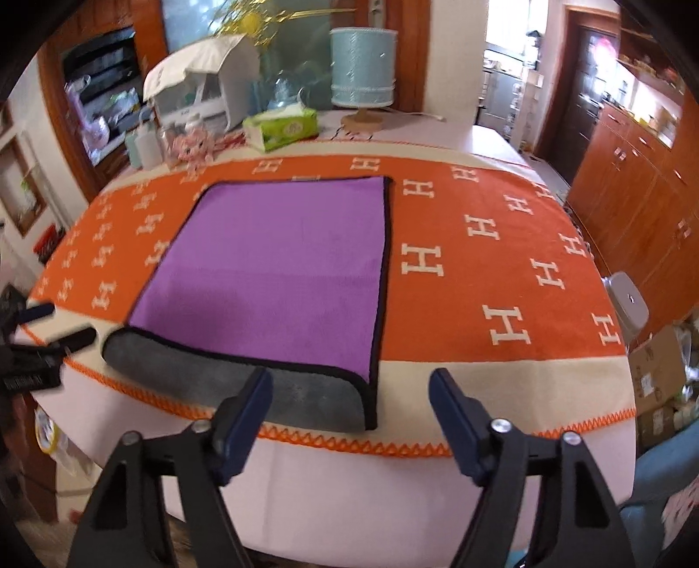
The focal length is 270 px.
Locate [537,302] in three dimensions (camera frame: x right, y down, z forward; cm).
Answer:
(21.3, 0.2, 25.1)

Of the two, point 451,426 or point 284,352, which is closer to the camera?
point 451,426

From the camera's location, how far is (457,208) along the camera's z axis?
343 millimetres

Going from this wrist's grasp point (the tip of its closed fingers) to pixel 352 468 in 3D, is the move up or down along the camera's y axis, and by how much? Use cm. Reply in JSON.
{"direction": "down", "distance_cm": 9.0}

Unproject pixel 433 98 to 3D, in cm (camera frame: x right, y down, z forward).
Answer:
(23.1, -56.4, 56.6)

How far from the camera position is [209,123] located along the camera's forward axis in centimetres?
53.3

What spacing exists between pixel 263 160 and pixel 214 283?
30.4cm

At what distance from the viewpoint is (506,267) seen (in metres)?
0.280

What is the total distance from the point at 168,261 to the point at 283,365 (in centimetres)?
22.8

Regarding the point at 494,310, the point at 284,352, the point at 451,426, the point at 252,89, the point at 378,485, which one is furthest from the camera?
the point at 252,89

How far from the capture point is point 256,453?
7.03 inches

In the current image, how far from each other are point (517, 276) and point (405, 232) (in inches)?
5.82

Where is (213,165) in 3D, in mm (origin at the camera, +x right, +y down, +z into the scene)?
(-286, -282, 454)

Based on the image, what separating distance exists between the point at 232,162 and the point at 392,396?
511 mm

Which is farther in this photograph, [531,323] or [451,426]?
[531,323]

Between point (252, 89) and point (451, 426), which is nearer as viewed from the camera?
point (451, 426)

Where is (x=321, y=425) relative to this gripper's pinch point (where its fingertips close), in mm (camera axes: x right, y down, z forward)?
(-23, 57, 54)

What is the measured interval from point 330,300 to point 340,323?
2.8cm

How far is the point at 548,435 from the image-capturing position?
0.170 meters

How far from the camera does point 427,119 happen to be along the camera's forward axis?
0.588 metres

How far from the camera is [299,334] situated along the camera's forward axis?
0.767 feet

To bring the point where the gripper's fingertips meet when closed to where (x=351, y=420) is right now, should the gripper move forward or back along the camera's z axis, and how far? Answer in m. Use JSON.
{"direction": "forward", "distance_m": 0.051}

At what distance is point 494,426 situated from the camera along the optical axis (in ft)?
0.232

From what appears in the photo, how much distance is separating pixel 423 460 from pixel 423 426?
0.028 metres

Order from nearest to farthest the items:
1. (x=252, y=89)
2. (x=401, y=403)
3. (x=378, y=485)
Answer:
(x=378, y=485) → (x=401, y=403) → (x=252, y=89)

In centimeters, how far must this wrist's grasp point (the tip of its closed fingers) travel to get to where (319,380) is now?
8.0

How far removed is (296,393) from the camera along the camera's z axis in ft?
0.636
